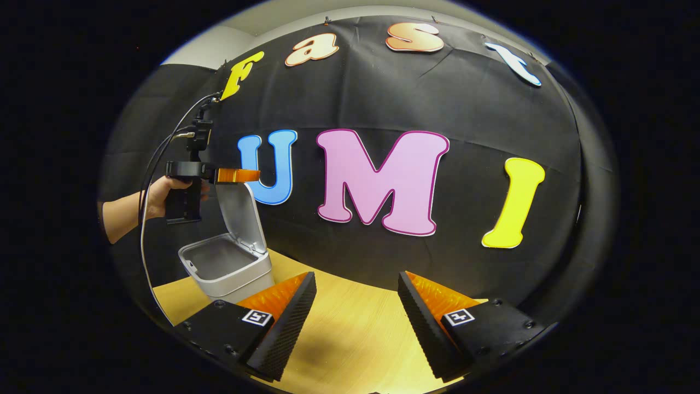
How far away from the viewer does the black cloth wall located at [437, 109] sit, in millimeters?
~328 millimeters
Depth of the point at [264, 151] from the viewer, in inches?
~21.8 inches
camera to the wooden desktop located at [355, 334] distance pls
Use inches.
~14.6 inches
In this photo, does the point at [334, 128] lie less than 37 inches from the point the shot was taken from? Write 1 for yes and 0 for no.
1
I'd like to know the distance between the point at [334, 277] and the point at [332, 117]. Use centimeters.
~66.3 centimeters
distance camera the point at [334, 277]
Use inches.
~26.1 inches
